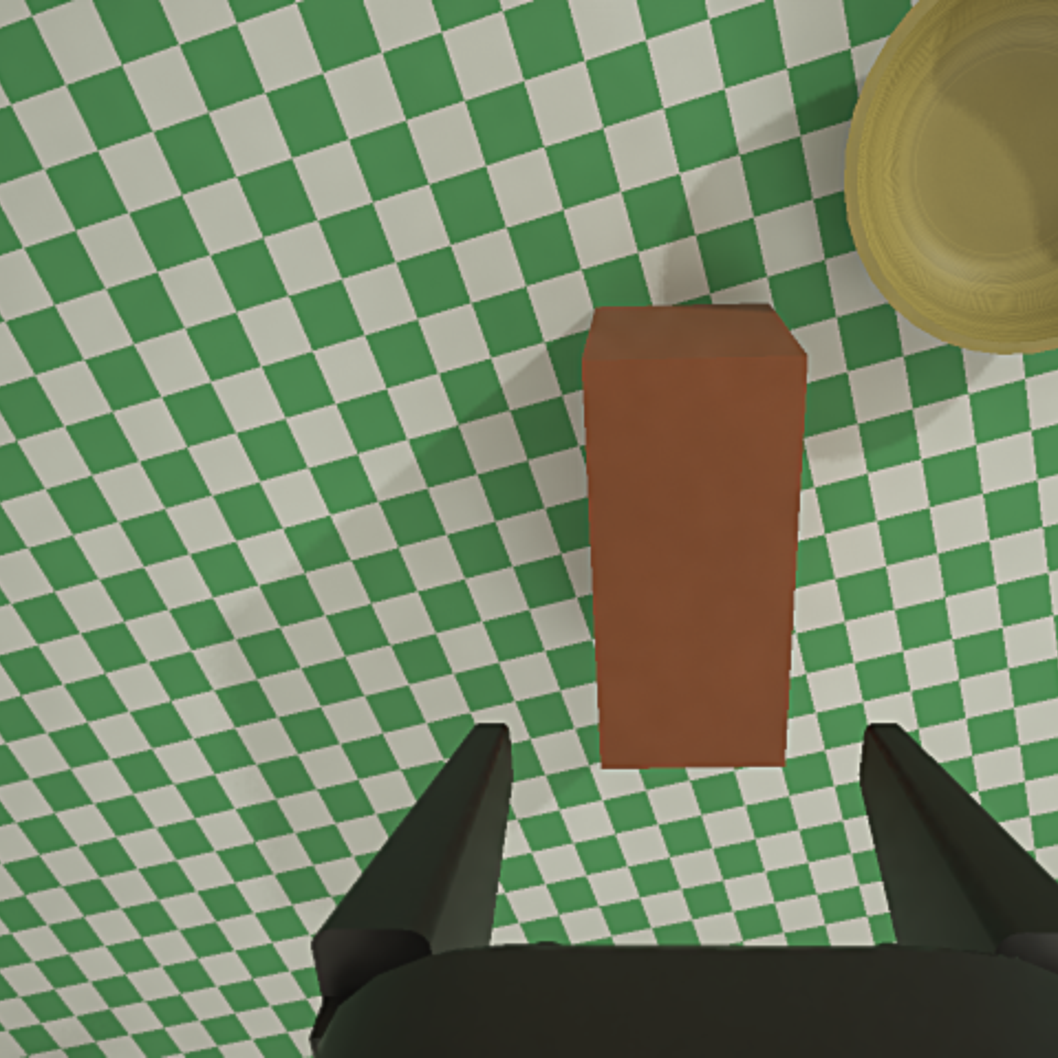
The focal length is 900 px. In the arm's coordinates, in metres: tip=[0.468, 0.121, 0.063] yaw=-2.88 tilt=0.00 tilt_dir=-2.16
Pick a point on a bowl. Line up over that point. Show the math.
Bowl: pixel (1043, 162)
Spot straight below the gripper: (674, 591)
Error right in the picture ≈ 0.093 m
Error up in the picture ≈ 0.090 m
Picture right, in the arm's axes = (cos(yaw), sin(yaw)) = (cos(-2.88), sin(-2.88)) = (-0.966, -0.259)
Picture up, in the arm's axes = (-sin(yaw), cos(yaw)) = (0.259, -0.966)
Move = error right × picture right + error up × picture up = 0.093 × (-0.966, -0.259) + 0.090 × (0.259, -0.966) = (-0.067, -0.111) m
New position = tip + move = (0.468, 0.121) + (-0.067, -0.111) = (0.401, 0.010) m
Distance to move = √((-0.067)² + (-0.111)²) = 0.130 m
Lined up already (within 0.02 m)? 0.130 ≥ 0.02, so no
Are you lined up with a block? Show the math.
Block: pixel (693, 530)
Spot straight below the gripper: (674, 591)
Error right in the picture ≈ 0.004 m
Error up in the picture ≈ 0.015 m
Picture right, in the arm's axes = (cos(yaw), sin(yaw)) = (cos(-2.88), sin(-2.88)) = (-0.966, -0.259)
Picture up, in the arm's axes = (-sin(yaw), cos(yaw)) = (0.259, -0.966)
Move = error right × picture right + error up × picture up = 0.004 × (-0.966, -0.259) + 0.015 × (0.259, -0.966) = (0.000, -0.016) m
New position = tip + move = (0.468, 0.121) + (0.000, -0.016) = (0.468, 0.105) m
Distance to move = √(0.000² + (-0.016)²) = 0.016 m
Lined up (within 0.02 m)? 0.016 < 0.02, so yes
